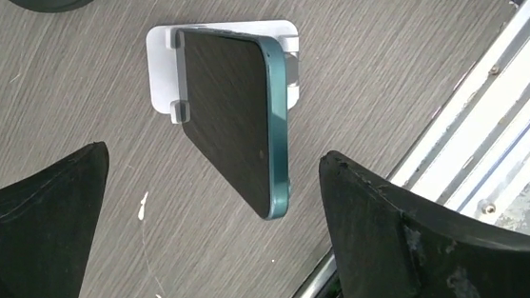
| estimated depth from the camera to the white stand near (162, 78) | 31 cm |
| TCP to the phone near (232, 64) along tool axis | 4 cm |
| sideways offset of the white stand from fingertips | left 4 cm |
